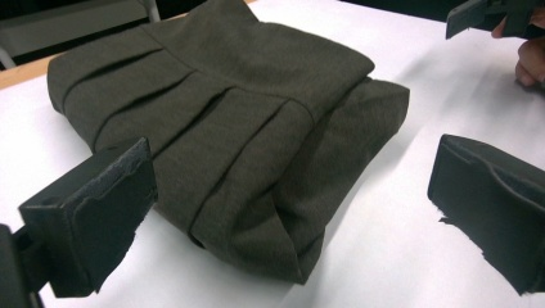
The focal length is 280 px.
the surface at (491, 77) depth (from camera): 12.5 inches.
distance from camera to the surface at (250, 159): 5.9 inches.
the surface at (133, 13) or the surface at (467, 135) in front: The surface at (467, 135).
